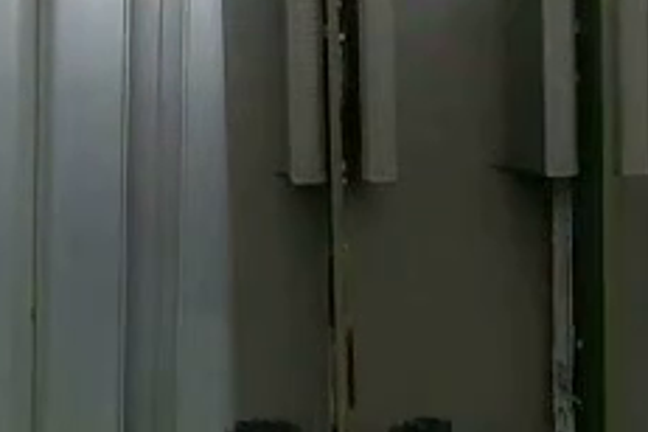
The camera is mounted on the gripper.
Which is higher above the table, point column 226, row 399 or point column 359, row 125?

point column 359, row 125

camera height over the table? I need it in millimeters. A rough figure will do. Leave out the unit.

183

